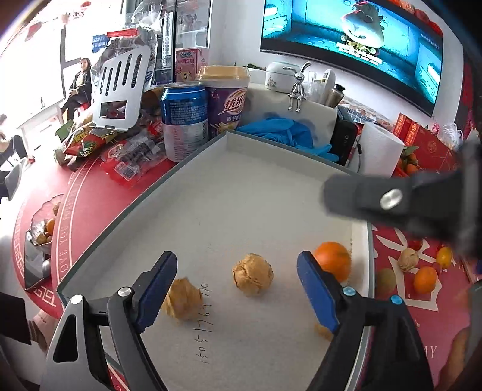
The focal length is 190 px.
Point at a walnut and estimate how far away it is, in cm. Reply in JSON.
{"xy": [252, 278], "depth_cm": 11.6}
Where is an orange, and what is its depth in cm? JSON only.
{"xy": [333, 260], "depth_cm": 11.9}
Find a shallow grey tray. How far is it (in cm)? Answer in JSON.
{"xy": [211, 192], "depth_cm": 20.5}
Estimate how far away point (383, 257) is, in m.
0.16
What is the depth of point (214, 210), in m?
0.19
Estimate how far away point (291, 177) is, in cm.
23.9
